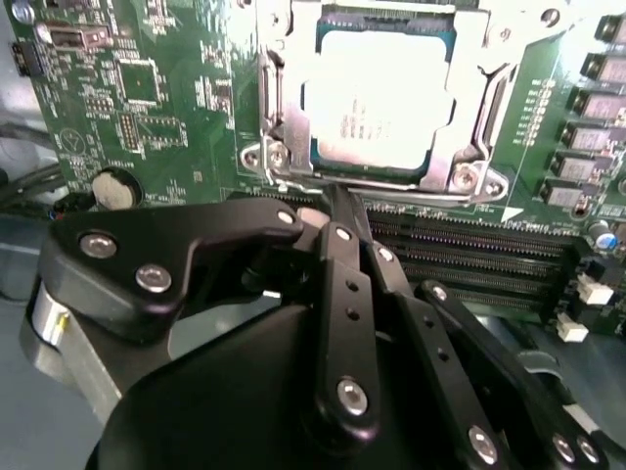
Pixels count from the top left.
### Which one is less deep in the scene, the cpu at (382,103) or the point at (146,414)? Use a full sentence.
For the cpu at (382,103) versus the point at (146,414), closer to the camera is the point at (146,414).

